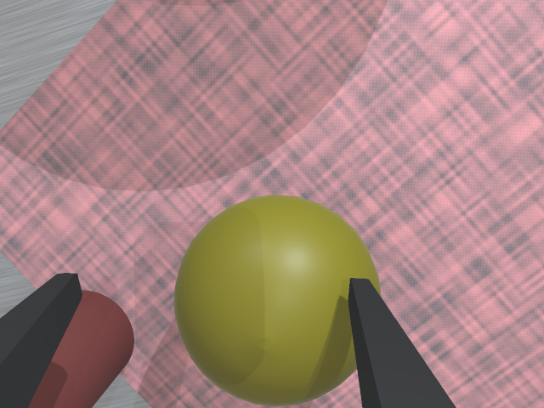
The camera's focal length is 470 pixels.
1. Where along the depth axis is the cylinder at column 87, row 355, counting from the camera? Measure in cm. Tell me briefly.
It's about 16.7cm away.
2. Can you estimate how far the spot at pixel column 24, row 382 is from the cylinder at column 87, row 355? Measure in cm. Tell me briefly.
The distance is about 7.0cm.
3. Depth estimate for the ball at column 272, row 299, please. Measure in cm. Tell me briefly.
Around 12.3cm.
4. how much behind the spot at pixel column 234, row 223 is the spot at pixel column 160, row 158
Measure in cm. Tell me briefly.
Approximately 4.9cm.
